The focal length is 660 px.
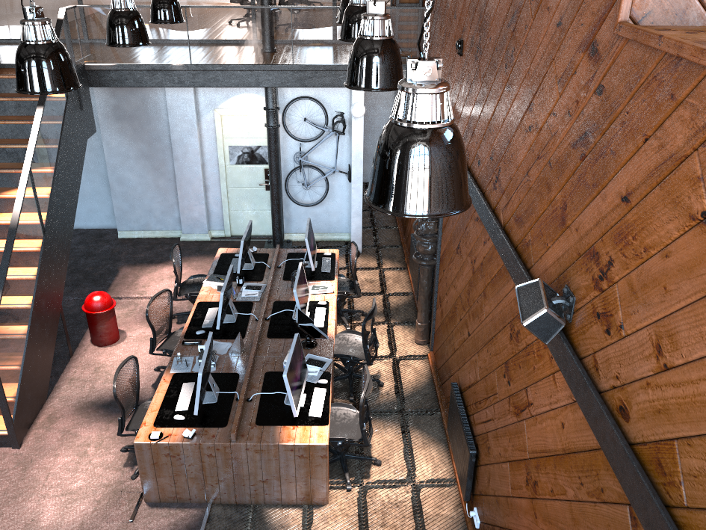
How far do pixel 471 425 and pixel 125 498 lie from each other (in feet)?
11.0

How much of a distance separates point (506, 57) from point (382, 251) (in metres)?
6.60

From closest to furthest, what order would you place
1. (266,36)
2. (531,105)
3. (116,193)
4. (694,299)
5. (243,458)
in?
1. (694,299)
2. (531,105)
3. (243,458)
4. (266,36)
5. (116,193)

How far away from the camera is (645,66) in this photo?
269 cm

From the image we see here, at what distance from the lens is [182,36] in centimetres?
882

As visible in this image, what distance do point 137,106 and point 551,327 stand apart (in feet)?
29.5

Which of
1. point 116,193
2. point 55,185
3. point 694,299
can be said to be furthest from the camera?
point 116,193

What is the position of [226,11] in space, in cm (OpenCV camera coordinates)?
(-165, -331, 870)

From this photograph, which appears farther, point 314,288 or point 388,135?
point 314,288

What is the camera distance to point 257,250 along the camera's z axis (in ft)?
31.3

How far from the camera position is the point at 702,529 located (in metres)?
2.28

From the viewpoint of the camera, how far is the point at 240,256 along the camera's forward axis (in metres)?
8.57

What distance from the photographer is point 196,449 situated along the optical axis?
5.95 metres

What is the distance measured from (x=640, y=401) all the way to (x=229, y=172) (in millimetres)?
9361

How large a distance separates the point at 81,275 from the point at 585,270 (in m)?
8.89

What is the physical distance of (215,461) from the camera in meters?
6.01

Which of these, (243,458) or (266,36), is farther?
(266,36)

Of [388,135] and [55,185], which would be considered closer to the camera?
[388,135]

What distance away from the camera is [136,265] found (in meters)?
10.7

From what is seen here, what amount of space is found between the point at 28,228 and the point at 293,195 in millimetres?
4859

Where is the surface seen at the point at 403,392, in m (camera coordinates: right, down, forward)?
(0.60, 1.51, 7.79)

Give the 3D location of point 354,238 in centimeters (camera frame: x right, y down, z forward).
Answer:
(2, -45, 1108)

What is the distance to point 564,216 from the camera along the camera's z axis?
3.63m
